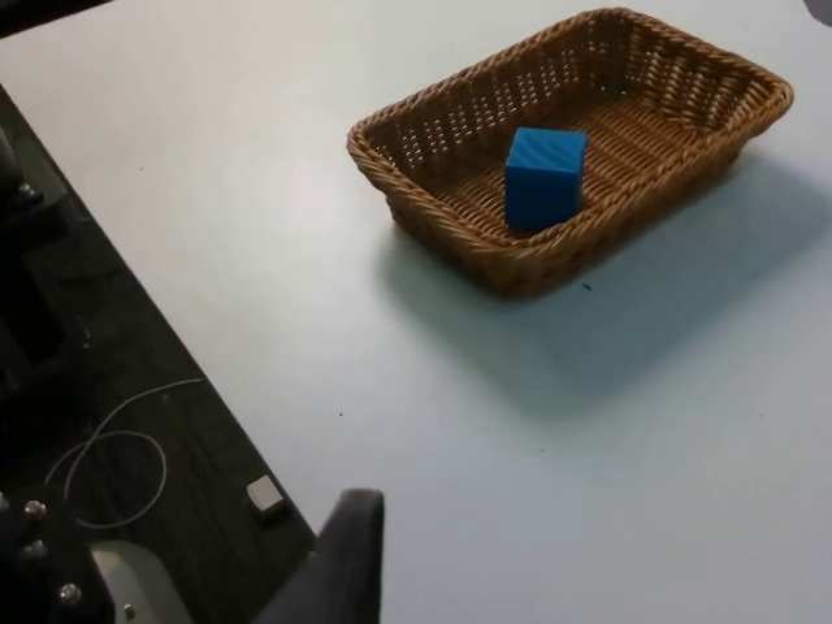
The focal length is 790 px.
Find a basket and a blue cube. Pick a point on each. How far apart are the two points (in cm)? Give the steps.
Basket: at (430, 209), depth: about 50.1 cm
Blue cube: at (544, 177), depth: about 53.3 cm
Offset in the image plane: about 8.1 cm
Depth offset = 53.3 - 50.1 = 3.2 cm
Total distance = sqrt(offset in the image plane^2 + depth offset^2) = sqrt(8.1^2 + 3.2^2) = 8.7 cm
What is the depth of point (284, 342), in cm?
52.3
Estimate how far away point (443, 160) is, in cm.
62.1
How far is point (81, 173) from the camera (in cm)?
66.3
